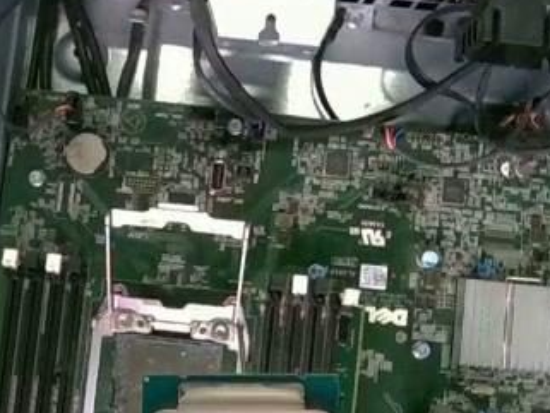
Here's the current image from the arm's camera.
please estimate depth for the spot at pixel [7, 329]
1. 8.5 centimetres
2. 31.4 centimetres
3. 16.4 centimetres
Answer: 2
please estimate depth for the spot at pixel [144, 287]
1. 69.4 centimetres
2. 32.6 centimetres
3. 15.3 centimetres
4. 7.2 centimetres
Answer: 2
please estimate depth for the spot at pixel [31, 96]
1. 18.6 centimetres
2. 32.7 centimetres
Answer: 2
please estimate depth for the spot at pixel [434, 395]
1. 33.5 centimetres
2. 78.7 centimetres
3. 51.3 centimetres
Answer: 1
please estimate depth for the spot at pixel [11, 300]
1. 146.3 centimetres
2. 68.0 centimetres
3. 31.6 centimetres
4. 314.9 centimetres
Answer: 3
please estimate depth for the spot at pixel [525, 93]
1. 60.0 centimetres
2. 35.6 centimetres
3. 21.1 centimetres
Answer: 2
